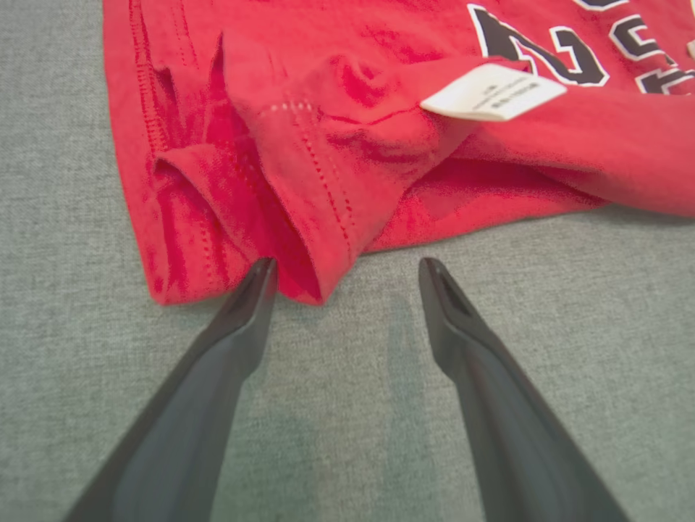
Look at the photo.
### The bunched red hem at (280, 182): less than 2 inches from camera?
a. Yes
b. No
b. No

### Would you say the spot at (631, 481) lies more than 10 inches from where the camera is?
a. Yes
b. No
b. No

### Tell me if the spot at (410, 236) is nearer to the camera than 8.7 inches.
a. Yes
b. No
a. Yes

### Guess how far the spot at (307, 345) is from the lens.
a. 7.9 inches
b. 4.5 inches
b. 4.5 inches

### What's the distance to the spot at (61, 378) from the camera position?
a. 3.9 inches
b. 1.8 inches
c. 0.9 inches
d. 0.4 inches
a. 3.9 inches

### The spot at (630, 179) vs the spot at (176, 273): is the first one nearer the camera?
a. No
b. Yes
a. No

### How far apart are the spot at (631, 481) and the bunched red hem at (280, 182) in real space, point to point?
a. 6.3 inches
b. 8.8 inches
a. 6.3 inches

### The spot at (439, 416) — depth?
a. 4.6 inches
b. 9.9 inches
a. 4.6 inches

